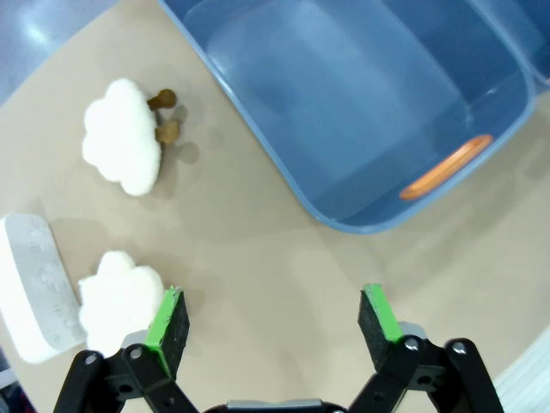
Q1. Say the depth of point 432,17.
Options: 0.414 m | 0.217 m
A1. 0.217 m

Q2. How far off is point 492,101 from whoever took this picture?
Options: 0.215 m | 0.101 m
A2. 0.215 m

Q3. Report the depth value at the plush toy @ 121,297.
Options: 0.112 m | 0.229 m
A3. 0.229 m

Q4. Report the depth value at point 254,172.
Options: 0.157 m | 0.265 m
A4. 0.265 m

